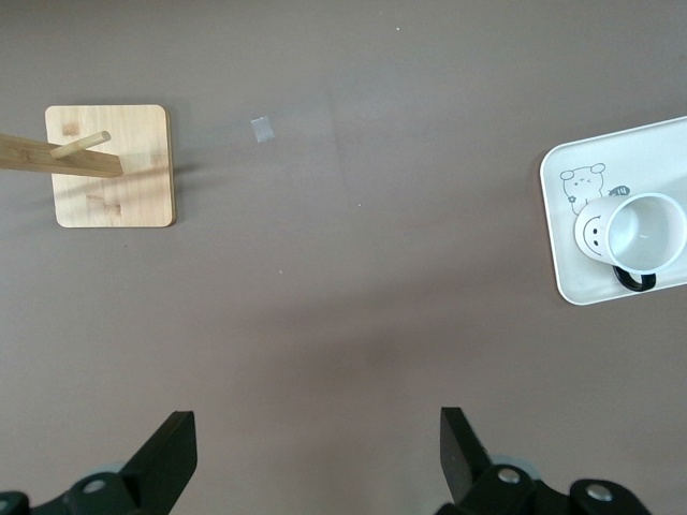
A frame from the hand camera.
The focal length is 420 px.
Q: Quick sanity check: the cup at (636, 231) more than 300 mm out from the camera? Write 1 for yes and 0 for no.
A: 1
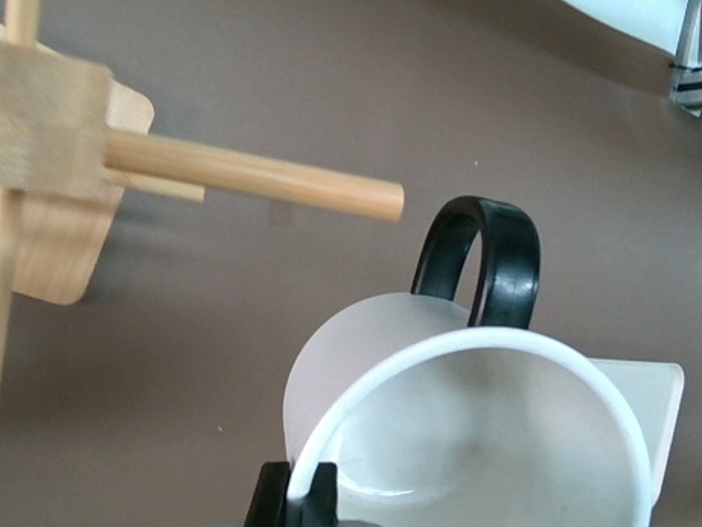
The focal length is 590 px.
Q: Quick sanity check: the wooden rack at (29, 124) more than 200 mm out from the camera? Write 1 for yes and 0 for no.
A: 0
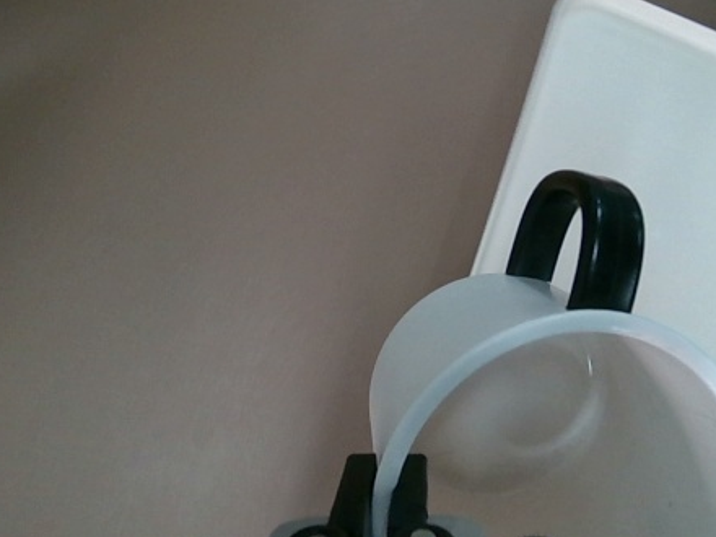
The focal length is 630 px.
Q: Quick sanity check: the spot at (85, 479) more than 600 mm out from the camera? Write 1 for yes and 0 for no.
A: 0
